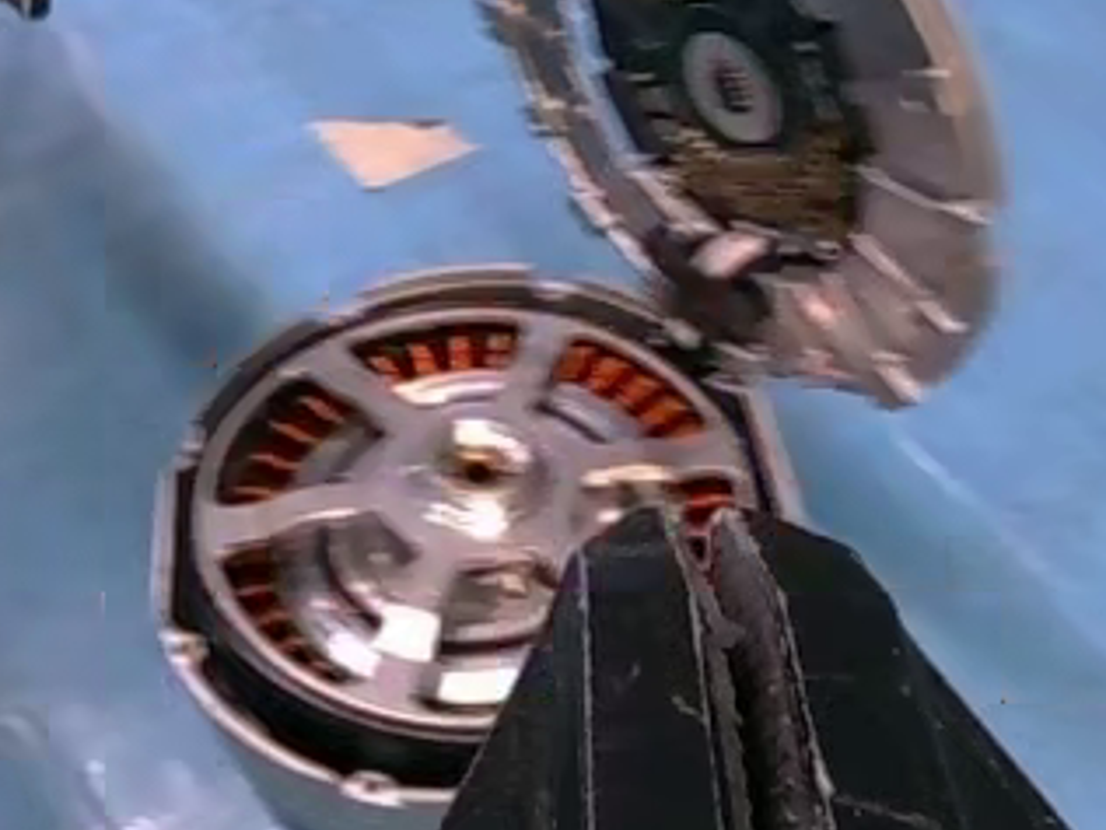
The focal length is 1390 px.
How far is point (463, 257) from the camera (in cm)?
27.7
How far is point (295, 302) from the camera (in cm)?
27.0
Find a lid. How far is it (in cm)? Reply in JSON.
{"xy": [747, 57], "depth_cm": 17.3}
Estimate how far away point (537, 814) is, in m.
0.07
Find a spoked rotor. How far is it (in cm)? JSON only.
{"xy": [456, 495], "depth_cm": 19.5}
